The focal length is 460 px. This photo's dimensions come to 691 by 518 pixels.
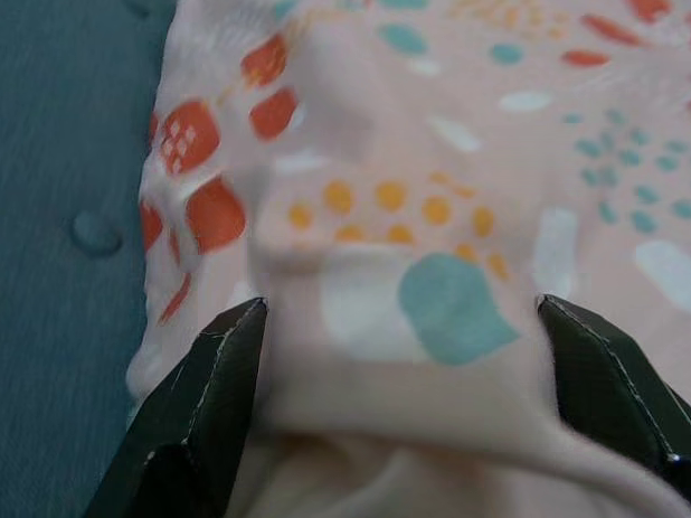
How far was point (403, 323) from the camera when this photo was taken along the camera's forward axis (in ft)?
0.284

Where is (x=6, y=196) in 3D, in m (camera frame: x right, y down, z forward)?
(-0.126, -0.023, 0.168)

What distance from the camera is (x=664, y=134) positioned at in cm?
16.5

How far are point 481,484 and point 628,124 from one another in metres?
0.151

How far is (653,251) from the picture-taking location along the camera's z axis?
0.419ft

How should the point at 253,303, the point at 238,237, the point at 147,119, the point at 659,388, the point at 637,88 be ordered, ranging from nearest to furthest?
the point at 659,388, the point at 253,303, the point at 238,237, the point at 637,88, the point at 147,119

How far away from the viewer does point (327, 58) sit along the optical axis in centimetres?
14.3

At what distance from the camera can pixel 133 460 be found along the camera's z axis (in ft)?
0.210

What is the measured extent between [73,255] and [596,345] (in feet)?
0.604

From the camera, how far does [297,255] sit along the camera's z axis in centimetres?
10.5

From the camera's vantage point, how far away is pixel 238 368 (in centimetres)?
8.4

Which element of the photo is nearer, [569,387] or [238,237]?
[569,387]

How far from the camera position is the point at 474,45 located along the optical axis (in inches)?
6.86

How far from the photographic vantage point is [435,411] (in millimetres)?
76

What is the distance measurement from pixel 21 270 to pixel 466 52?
0.582ft

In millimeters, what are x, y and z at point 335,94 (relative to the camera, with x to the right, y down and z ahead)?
(-3, -47, 131)

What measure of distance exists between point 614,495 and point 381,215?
6.7 centimetres

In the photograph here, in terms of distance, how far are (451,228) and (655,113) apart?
12.5 centimetres

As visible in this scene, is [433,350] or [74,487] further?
[74,487]

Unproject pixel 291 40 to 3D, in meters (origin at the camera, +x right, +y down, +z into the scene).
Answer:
(-0.019, -0.078, 0.162)

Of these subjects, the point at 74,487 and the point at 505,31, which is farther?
the point at 505,31

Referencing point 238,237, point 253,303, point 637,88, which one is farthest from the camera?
point 637,88
